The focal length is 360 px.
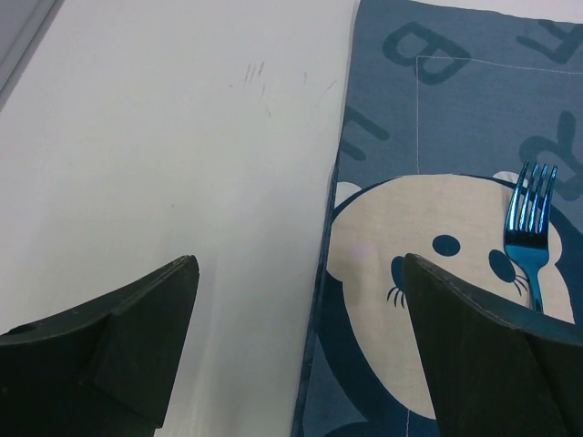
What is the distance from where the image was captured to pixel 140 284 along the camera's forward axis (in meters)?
0.110

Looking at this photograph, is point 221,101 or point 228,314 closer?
point 228,314

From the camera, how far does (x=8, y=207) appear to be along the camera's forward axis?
20.8 centimetres

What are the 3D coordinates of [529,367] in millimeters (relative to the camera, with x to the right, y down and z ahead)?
(44, 28, 66)

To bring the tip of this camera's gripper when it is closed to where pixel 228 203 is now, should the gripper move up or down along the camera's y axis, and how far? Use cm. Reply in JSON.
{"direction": "up", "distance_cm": 2.8}

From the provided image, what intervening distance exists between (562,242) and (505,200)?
37 mm

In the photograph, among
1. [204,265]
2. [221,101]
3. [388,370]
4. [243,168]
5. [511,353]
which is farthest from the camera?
[221,101]

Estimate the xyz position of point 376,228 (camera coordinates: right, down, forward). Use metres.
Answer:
(0.045, 0.005, 0.200)

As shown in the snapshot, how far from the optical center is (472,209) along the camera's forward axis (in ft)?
0.672

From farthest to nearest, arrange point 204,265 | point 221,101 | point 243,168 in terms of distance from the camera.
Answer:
point 221,101 → point 243,168 → point 204,265

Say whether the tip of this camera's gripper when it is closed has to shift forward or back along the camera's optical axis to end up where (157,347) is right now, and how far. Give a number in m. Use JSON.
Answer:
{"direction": "back", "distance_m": 0.040}

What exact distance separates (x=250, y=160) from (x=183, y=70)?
92 millimetres

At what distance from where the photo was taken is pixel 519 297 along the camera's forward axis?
18.4 centimetres

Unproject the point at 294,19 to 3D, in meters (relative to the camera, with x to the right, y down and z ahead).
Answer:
(-0.001, -0.154, 0.272)

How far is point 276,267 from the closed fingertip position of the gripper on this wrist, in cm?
4.5

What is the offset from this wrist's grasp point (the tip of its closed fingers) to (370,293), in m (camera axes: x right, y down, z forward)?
(0.038, 0.020, 0.036)

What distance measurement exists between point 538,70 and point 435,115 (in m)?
0.090

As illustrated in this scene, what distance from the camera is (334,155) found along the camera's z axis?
22.2 centimetres

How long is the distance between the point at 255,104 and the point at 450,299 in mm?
184

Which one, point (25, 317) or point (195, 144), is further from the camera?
point (195, 144)

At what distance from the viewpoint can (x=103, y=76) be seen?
249mm

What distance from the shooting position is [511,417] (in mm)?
74

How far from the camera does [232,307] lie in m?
0.183

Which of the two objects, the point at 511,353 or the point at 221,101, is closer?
the point at 511,353

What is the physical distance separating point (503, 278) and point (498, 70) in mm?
153

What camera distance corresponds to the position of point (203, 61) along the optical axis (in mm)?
255

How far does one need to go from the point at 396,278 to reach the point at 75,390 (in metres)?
0.153
